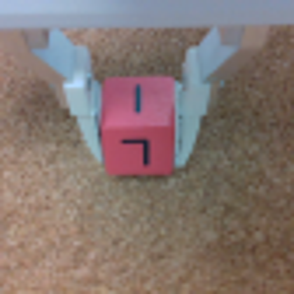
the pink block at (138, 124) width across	3.3 centimeters
